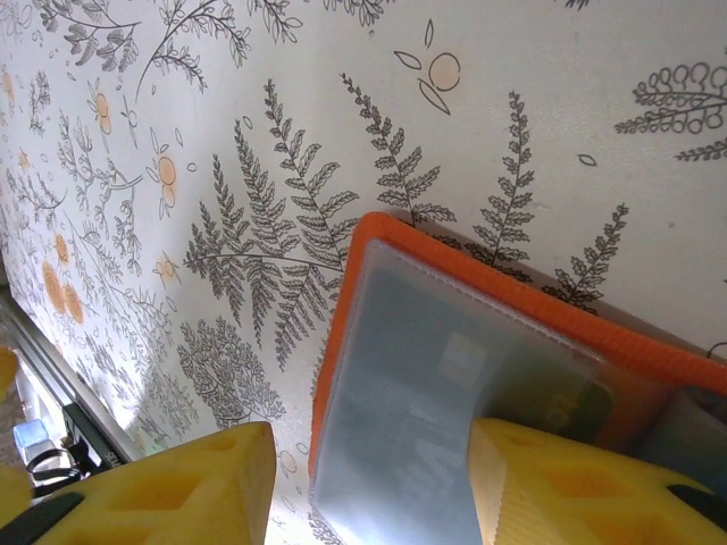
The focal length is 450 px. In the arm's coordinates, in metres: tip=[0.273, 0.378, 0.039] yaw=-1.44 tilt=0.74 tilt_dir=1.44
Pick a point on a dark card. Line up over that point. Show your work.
Dark card: pixel (456, 420)
Going straight down, the gripper lands at: (415, 409)
Gap right in the picture ≈ 0.010 m
Gap up in the picture ≈ 0.002 m
Picture right, in the arm's axes = (cos(yaw), sin(yaw)) = (cos(-1.44), sin(-1.44)) = (0.130, -0.991)
Picture up, in the arm's axes = (-sin(yaw), cos(yaw)) = (0.991, 0.130)
Move = gap right × picture right + gap up × picture up = 0.010 × (0.130, -0.991) + 0.002 × (0.991, 0.130) = (0.003, -0.010) m
New position = tip + move = (0.273, 0.378) + (0.003, -0.010) = (0.276, 0.368) m
Length of the move = √(0.003² + (-0.010)²) = 0.010 m
Lined up to begin with (within 0.02 m)? 0.010 < 0.02, so yes
